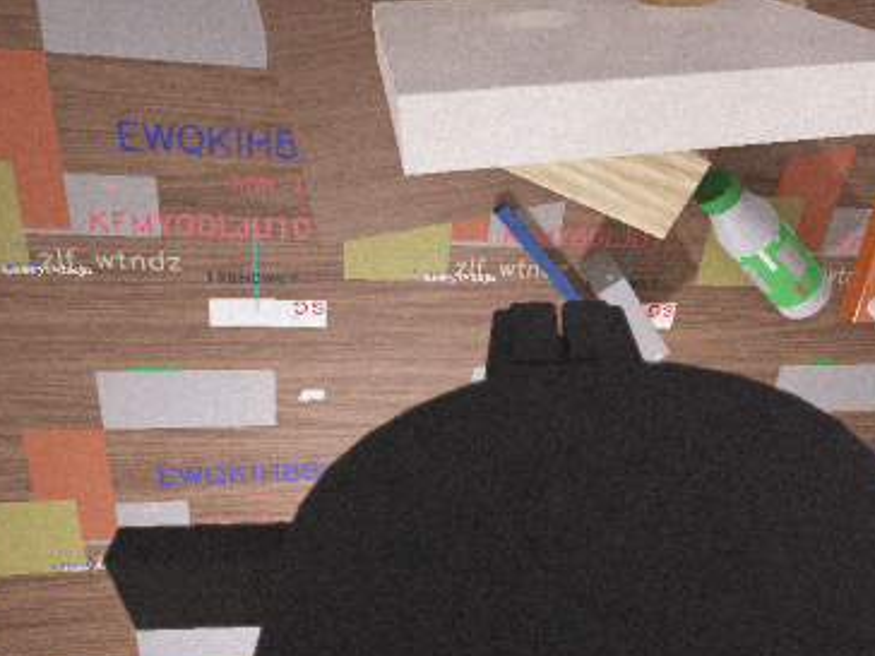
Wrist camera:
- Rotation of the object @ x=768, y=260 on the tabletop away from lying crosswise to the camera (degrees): 44°
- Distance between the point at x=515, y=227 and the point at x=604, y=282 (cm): 7.2 centimeters
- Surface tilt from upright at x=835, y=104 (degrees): 90°
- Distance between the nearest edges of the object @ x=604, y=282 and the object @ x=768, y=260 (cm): 6.9 centimeters
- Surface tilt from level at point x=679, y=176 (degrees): 0°
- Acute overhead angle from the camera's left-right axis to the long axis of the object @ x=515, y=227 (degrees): 51°
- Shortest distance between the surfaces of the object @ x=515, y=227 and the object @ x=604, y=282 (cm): 0.7 centimeters
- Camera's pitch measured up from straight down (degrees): 32°
